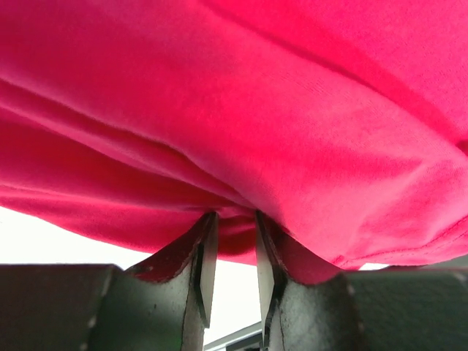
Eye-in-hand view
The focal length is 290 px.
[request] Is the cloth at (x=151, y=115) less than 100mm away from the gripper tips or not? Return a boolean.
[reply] true
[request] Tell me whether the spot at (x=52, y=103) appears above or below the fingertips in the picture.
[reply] above
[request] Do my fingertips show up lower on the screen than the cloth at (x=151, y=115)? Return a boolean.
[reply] true
